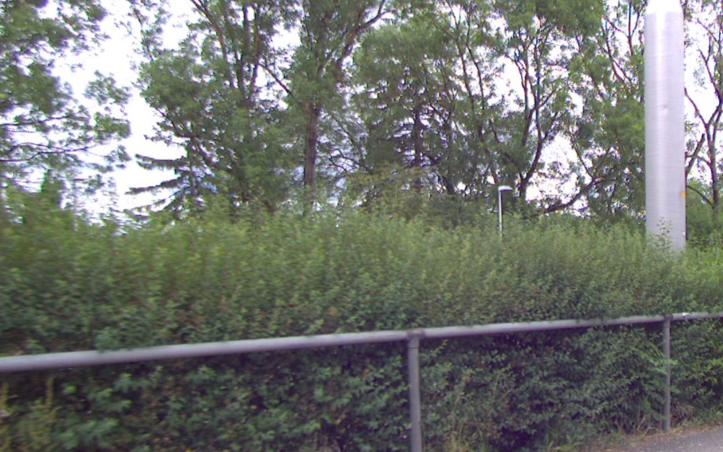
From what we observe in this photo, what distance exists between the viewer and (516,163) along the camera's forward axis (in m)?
27.9

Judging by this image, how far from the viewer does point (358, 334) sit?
12.8 ft

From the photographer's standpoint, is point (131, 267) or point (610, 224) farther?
point (610, 224)

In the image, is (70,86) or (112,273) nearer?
(112,273)

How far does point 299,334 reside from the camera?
3.87m

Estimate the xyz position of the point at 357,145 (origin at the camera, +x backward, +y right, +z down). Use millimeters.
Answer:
(-40204, -60, -4257)

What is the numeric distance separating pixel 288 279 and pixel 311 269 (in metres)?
0.25

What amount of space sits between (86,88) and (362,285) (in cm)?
3419

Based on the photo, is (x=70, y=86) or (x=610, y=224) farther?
(x=70, y=86)

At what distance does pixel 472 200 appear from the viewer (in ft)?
94.3

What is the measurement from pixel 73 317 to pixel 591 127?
2530 cm

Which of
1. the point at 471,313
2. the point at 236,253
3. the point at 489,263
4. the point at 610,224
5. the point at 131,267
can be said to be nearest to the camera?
the point at 131,267

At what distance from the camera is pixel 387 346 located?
13.9ft

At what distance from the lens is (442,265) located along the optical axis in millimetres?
4665

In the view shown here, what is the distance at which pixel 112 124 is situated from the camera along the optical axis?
37.2m

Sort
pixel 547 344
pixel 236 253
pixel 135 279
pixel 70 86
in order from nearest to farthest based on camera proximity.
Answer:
pixel 135 279 < pixel 236 253 < pixel 547 344 < pixel 70 86

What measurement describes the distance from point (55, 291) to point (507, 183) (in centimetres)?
2610

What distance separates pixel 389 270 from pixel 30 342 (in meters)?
1.84

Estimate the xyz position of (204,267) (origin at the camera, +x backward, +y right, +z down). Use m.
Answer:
(-3.66, -0.75, 0.20)

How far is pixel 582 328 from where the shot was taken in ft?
16.5

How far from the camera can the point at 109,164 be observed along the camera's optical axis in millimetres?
39904

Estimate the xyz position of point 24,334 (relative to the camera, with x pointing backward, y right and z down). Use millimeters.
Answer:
(-3247, -1403, 448)

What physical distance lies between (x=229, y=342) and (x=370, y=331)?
83cm
